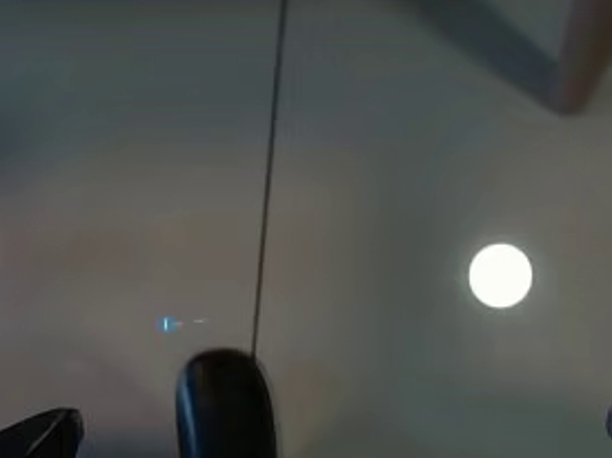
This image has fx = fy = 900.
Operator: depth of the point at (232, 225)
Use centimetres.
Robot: 66.4 centimetres
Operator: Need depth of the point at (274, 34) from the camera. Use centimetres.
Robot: 66.7 centimetres
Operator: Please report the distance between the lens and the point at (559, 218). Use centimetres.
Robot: 65.8 centimetres
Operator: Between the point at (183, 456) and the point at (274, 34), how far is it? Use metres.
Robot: 0.316 metres
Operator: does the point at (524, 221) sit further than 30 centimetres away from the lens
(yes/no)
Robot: yes
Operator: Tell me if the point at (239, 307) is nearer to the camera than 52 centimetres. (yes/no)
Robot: no
